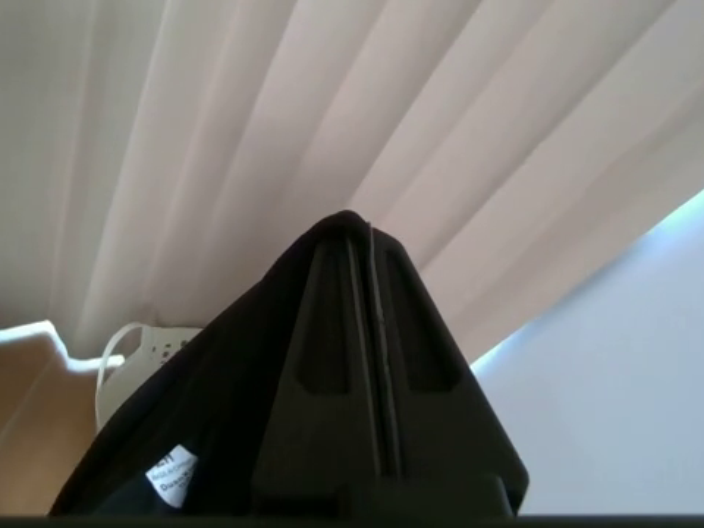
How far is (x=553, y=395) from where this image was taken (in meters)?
0.792

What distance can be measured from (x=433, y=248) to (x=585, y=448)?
36.8 cm

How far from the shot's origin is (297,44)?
598 mm

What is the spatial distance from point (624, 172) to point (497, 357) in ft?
1.354

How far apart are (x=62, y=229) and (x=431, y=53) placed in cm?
79.9

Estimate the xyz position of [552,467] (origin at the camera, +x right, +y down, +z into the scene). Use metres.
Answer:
(0.301, 0.306, 0.735)

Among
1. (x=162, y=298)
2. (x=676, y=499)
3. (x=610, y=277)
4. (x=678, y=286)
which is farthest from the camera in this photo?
(x=162, y=298)

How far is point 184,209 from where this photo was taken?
82.6 cm

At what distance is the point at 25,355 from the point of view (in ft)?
3.625

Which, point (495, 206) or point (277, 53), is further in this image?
point (495, 206)

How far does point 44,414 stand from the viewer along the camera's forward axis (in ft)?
3.438

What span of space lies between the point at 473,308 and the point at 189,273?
536mm

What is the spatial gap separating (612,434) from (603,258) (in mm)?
268

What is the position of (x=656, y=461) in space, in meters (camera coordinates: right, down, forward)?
(0.375, 0.244, 0.608)

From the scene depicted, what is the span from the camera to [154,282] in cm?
97.5

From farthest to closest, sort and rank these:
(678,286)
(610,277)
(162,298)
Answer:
(162,298), (610,277), (678,286)

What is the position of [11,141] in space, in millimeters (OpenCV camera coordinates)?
(-556, -200, 747)

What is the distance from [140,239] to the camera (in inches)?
34.47

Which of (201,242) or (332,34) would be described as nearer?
(332,34)

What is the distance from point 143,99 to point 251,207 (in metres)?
0.231

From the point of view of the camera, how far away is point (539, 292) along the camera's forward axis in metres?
0.849

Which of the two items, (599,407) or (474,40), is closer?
(474,40)

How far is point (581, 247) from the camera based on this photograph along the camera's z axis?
78.5 cm
